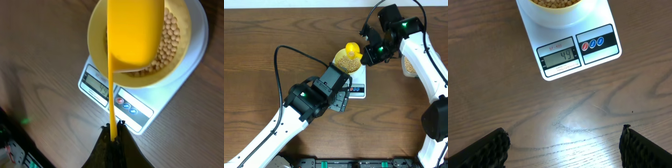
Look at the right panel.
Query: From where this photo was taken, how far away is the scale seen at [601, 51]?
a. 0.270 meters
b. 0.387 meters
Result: a
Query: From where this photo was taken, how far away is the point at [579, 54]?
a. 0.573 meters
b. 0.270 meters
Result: b
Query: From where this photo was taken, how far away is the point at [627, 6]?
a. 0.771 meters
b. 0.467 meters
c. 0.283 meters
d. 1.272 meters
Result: c
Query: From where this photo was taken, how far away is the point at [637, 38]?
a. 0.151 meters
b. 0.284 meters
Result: b
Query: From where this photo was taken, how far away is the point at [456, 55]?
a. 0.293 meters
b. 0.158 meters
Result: a
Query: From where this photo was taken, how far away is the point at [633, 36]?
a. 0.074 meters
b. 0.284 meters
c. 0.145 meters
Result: b
